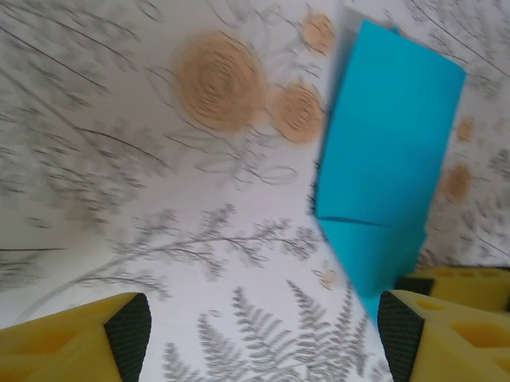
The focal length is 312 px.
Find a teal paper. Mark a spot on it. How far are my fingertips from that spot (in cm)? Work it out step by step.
Where the fingertips would meet: at (263, 304), depth ~ 9.4 cm
Teal paper: at (390, 159), depth ~ 18.0 cm
Forward = object depth - fingertip depth = 18.0 - 9.4 = 8.6 cm
Right of the fingertips ~ 7.6 cm
Down from the fingertips ~ -5.3 cm
Straight-line distance = sqrt(forward**2 + right**2 + down**2) = sqrt(8.6**2 + 7.6**2 + (-5.3)**2) = 12.6 cm
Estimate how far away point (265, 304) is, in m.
0.16
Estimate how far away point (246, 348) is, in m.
0.15
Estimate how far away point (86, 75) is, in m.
0.10
